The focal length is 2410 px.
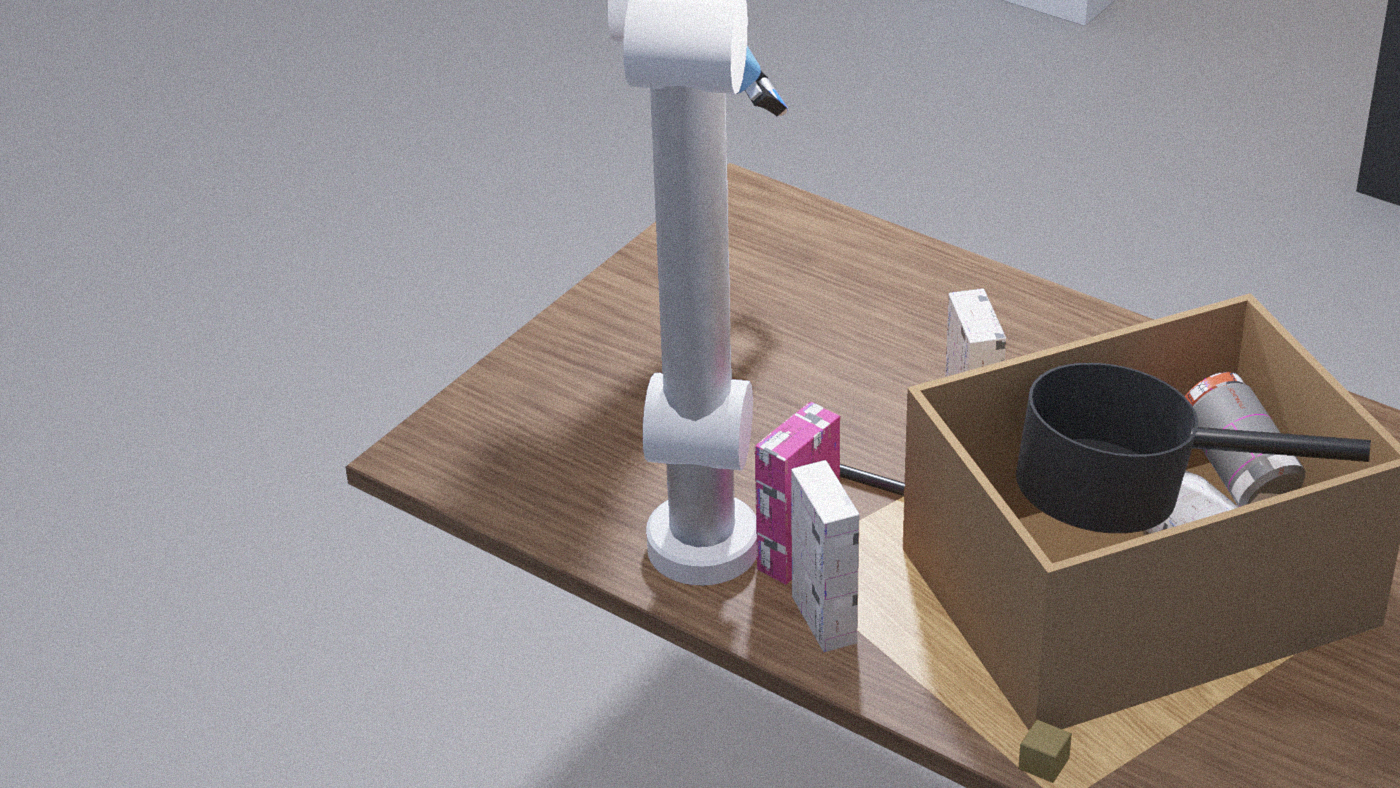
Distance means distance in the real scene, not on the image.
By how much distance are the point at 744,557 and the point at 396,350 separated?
181.8 cm

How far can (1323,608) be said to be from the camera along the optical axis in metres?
2.412

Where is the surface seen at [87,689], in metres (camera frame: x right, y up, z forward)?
(-0.916, -0.442, 3.610)

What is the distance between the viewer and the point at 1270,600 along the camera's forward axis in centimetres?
237.2

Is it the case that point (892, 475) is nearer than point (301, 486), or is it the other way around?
point (892, 475)

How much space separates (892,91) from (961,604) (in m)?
2.561

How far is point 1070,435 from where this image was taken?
2526 mm

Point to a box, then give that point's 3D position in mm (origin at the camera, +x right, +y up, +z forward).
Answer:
(825, 555), at (124, -159, 2377)

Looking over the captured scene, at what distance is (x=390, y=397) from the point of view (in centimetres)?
414.1

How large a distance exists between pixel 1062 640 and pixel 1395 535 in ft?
1.215

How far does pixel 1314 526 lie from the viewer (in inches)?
91.73

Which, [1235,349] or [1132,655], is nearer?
[1132,655]

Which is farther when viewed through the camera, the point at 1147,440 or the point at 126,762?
the point at 126,762

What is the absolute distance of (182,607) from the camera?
374.4 centimetres

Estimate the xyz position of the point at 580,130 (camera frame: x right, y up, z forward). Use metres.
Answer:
(-0.237, 0.523, 4.794)

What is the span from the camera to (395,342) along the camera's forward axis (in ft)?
13.987

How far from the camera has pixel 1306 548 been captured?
7.694ft

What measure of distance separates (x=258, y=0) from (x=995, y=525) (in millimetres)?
3331

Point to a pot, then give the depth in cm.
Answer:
(1130, 427), 251.1 cm
